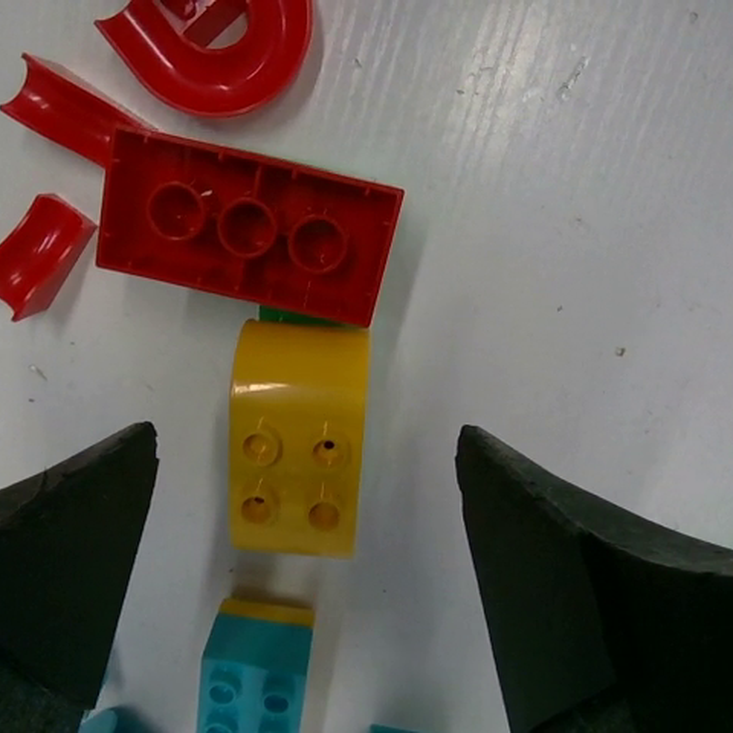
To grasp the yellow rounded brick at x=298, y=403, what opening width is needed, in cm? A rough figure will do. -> around 3 cm
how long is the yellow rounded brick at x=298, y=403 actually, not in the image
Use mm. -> around 57 mm
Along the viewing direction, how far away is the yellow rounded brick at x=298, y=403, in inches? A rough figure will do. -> around 5 in
